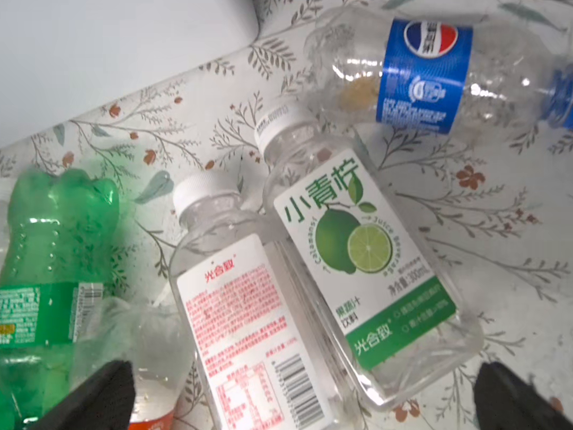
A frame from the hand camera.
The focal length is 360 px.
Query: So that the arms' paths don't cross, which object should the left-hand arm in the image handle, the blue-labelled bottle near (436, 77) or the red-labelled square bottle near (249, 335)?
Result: the red-labelled square bottle
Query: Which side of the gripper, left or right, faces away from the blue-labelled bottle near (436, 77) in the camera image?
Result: left
